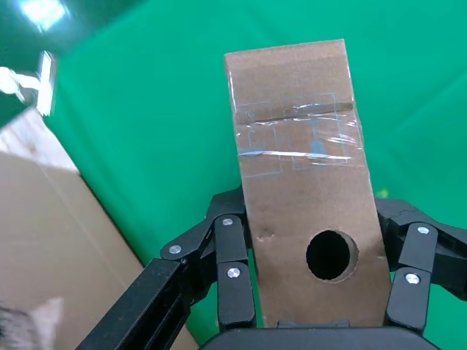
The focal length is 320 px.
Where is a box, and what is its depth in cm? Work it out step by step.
Position in the image: (279, 90)
Edge pixels: (245, 198), (369, 179)
Size in the image = √((369 - 245)² + (198 - 179)²) = 125 px
Real size ≈ 5.3 cm
Distance = focal length × real size / size in the image = 320 × 5.3 / 125 = 13.6 cm
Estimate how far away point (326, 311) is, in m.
0.13
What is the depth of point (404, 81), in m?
0.41
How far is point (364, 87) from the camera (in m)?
0.41
